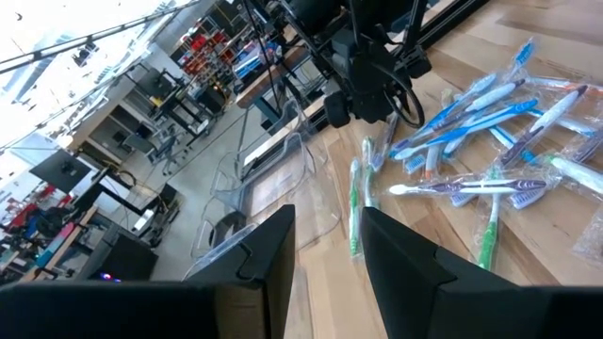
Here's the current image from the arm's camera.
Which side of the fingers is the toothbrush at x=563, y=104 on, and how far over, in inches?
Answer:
right: 10.8
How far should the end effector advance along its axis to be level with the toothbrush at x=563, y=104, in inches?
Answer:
9.5
